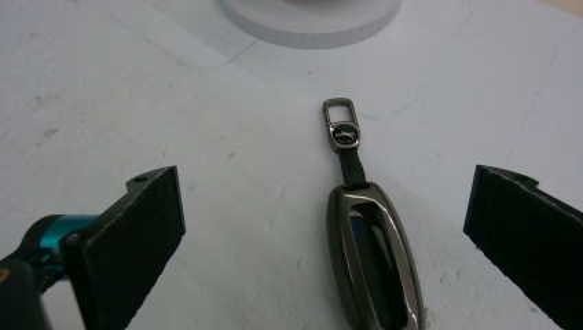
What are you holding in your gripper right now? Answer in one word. Nothing
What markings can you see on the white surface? It has faint thin lines and some small dark smudges and specks.
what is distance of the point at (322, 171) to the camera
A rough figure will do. about 192 millimeters
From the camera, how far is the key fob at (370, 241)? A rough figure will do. about 159 millimeters
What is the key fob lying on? A white surface
